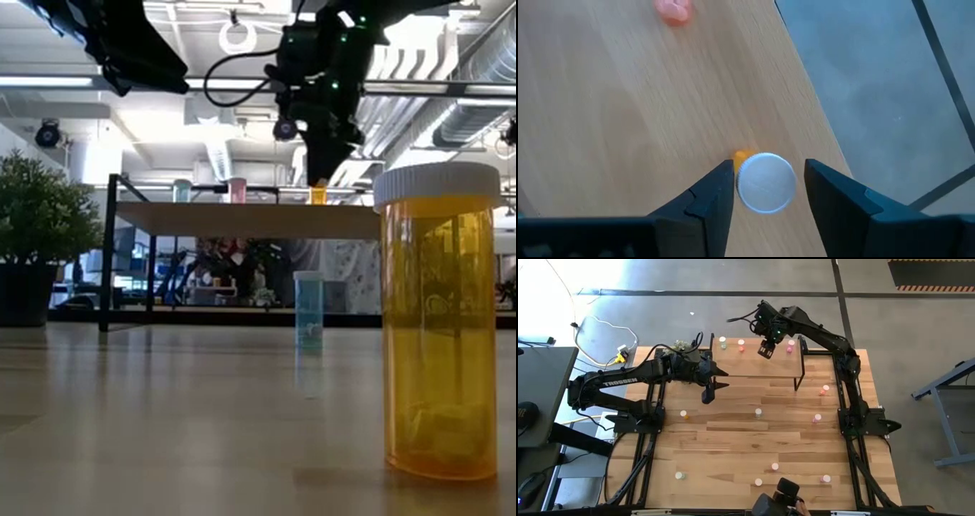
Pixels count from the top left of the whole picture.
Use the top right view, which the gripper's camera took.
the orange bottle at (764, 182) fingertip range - 1.3 cm
